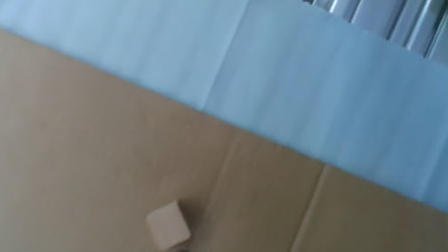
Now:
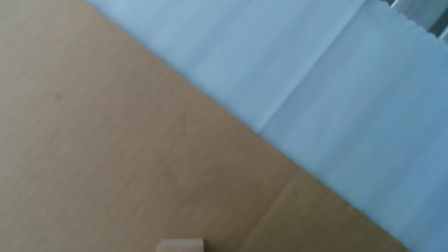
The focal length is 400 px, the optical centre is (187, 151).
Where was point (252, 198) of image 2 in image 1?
[210, 159]
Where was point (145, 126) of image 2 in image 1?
[116, 129]
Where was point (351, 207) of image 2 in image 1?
[280, 145]
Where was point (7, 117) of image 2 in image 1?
[7, 152]
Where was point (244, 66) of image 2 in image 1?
[177, 63]
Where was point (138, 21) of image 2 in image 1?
[86, 49]
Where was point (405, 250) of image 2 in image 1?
[324, 166]
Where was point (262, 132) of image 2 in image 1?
[204, 108]
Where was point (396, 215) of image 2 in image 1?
[313, 141]
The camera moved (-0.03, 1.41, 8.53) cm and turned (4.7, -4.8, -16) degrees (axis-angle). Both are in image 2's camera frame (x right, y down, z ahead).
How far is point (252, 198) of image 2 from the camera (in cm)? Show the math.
Match in image 1: (210, 159)
Lens distortion: small
With the camera's turn undone = (210, 159) rotated by (-4.7, 4.8, 16) degrees = (236, 203)
Disparity in x = 236 − 252 = -16 px
Pixels from centre = 236 − 187 = 49 px
Depth = (focal length × move right − pixels from centre × move ahead) / disparity = (400 × (-0.03) − 49 × 8.53) / (-16) = (-12 − 417.97) / (-16) = -429.97 / (-16) = 26.9 cm
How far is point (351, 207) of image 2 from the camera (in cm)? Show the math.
Match in image 1: (280, 145)
Lens distortion: small
With the camera's turn undone = (280, 145) rotated by (-4.7, 4.8, 16) degrees = (310, 209)
Disparity in x = 310 − 351 = -41 px
Pixels from centre = 310 − 187 = 123 px
Depth = (focal length × move right − pixels from centre × move ahead) / disparity = (400 × (-0.03) − 123 × 8.53) / (-41) = (-12 − 1049.19) / (-41) = -1061.19 / (-41) = 25.9 cm
